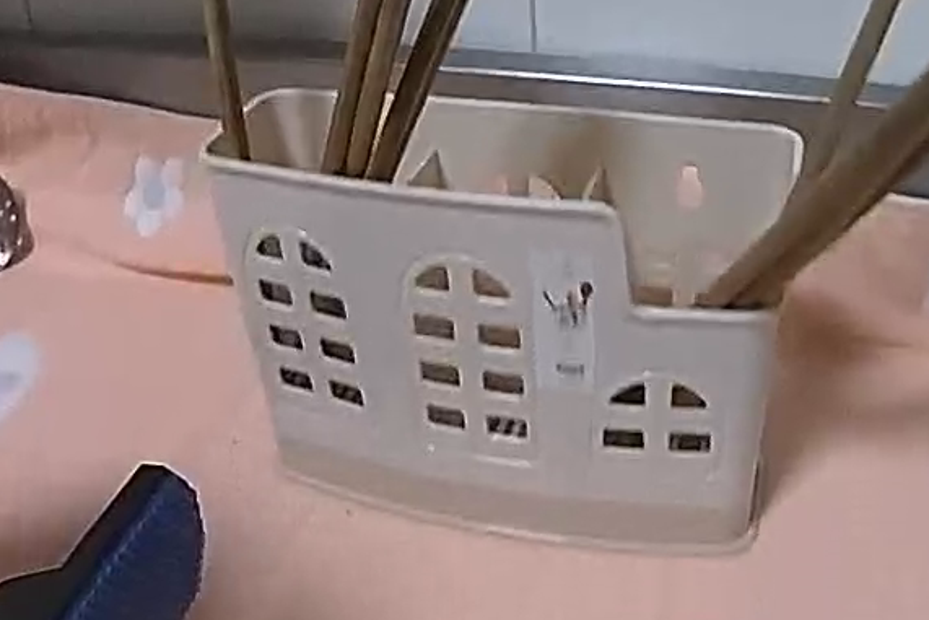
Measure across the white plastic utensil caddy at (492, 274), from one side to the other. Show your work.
Actual size ≈ 15.4 cm
Edge pixels: (472, 524), (507, 104)
Apparent size = sqrt((507 - 472)^2 + (524 - 104)^2) = 421 px
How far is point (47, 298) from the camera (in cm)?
49.5
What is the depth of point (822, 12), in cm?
43.1
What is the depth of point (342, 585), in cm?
33.2
